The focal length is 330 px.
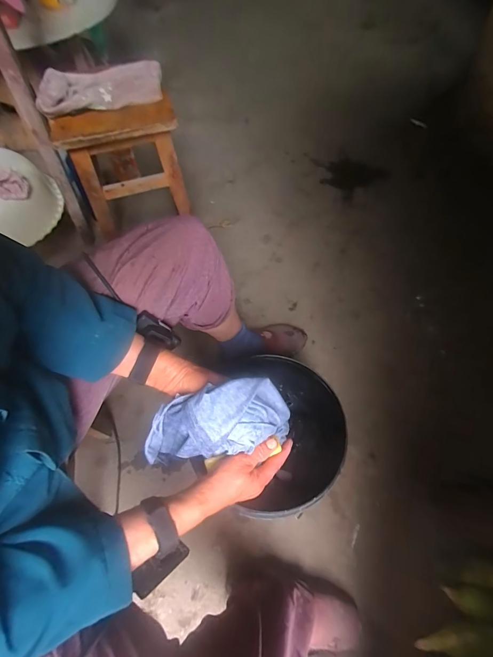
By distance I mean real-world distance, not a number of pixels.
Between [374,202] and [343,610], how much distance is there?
114.8 centimetres

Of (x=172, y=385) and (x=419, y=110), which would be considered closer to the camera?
(x=172, y=385)

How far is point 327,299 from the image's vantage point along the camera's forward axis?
961 mm

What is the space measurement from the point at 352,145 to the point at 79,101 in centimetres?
127.3

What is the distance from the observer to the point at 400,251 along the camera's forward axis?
1.065 meters

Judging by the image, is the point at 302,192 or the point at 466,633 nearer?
the point at 466,633

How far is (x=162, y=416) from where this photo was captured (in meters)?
0.425

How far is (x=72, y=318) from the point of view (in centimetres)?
38.6

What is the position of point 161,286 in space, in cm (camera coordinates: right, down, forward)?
(-11.6, -5.8, 45.4)

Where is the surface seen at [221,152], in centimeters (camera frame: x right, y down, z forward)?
(-9.5, -66.2, 125.4)

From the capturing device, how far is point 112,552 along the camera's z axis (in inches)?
12.55

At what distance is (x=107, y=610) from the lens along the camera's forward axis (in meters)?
0.302

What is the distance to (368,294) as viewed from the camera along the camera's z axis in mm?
978

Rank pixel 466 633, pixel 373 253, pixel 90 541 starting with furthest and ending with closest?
pixel 373 253 → pixel 466 633 → pixel 90 541

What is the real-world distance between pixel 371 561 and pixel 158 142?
3.146 ft

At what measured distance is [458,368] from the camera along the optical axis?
0.866m

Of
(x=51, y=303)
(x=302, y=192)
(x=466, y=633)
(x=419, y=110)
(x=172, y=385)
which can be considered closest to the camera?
(x=51, y=303)

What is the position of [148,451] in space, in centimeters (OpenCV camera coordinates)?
(-13.2, 16.6, 44.9)

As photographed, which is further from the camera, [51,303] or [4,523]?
[51,303]

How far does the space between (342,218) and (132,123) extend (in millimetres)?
748

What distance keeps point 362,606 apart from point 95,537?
57.8cm

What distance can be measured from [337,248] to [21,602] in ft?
3.434

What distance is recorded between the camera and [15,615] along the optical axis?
0.869 feet
